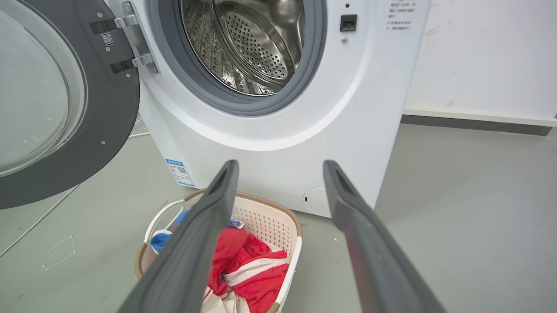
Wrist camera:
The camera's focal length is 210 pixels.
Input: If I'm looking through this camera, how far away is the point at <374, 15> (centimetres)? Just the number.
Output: 28.0
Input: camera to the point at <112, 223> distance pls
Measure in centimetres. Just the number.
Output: 68.0
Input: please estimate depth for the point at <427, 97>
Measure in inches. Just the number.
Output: 33.6
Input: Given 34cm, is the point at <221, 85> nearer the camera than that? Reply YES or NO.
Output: NO
